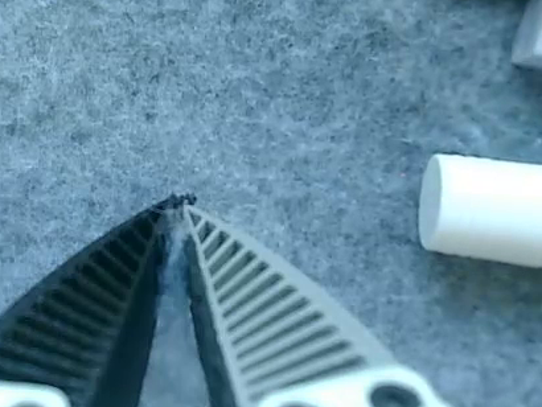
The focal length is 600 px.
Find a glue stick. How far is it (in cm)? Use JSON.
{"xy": [525, 212], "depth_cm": 10.8}
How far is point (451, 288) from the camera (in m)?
0.125
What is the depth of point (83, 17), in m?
0.145
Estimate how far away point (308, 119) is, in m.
0.133
